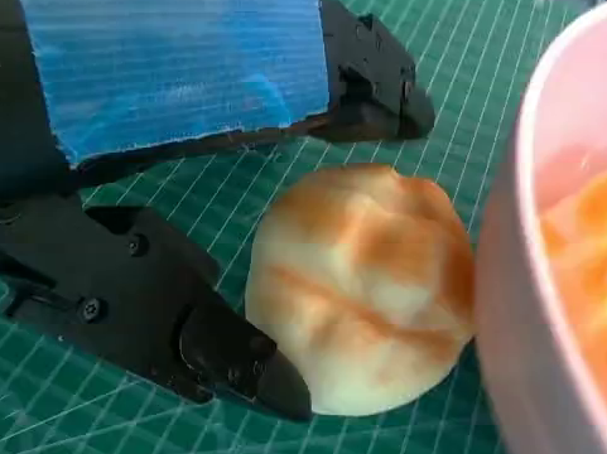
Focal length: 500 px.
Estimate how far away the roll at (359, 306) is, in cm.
14.7
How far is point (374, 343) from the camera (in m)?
0.133
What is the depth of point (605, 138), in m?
0.172
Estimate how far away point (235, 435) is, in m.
0.147
